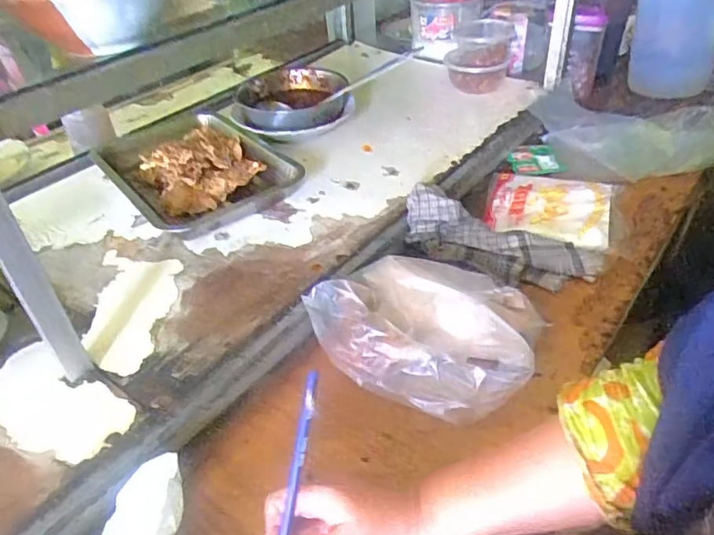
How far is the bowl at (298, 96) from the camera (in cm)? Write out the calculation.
Edge pixels: (233, 103), (349, 97)
True size ≈ 18.6 cm
Size in the image = √((349 - 233)² + (103 - 97)²) = 116 px
Focal length ≈ 550 px
Distance = focal length × true size / size in the image = 550 × 18.6 / 116 = 88.2 cm
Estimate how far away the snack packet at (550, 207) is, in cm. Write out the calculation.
Edge pixels: (486, 204), (610, 218)
True size ≈ 17.0 cm
Size in the image = √((610 - 486)² + (218 - 204)²) = 125 px
Distance = focal length × true size / size in the image = 550 × 17.0 / 125 = 74.8 cm
